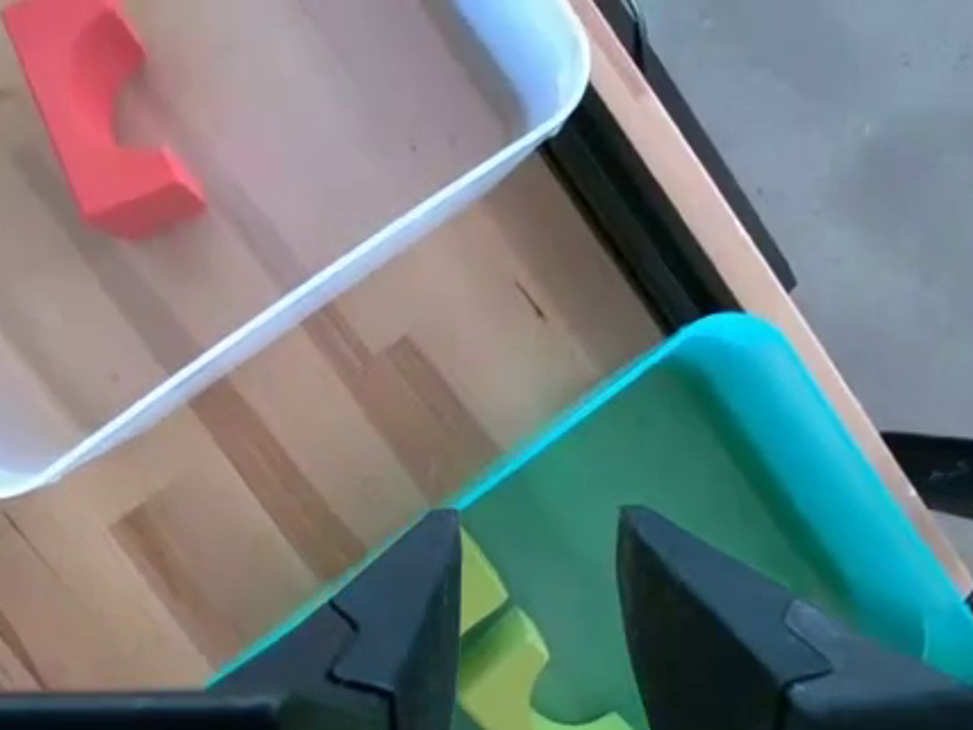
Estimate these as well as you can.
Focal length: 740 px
- nearer to end effector the red arch block at <101, 114> vs the yellow-green arch block at <519, 685>: The yellow-green arch block
